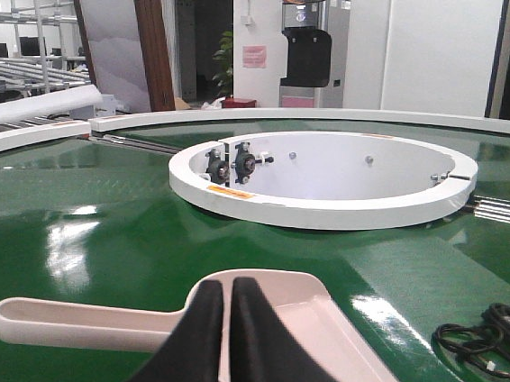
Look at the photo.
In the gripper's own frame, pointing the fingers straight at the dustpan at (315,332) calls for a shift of 0.08 m right and 0.19 m down.
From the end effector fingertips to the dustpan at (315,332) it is 0.31 m.
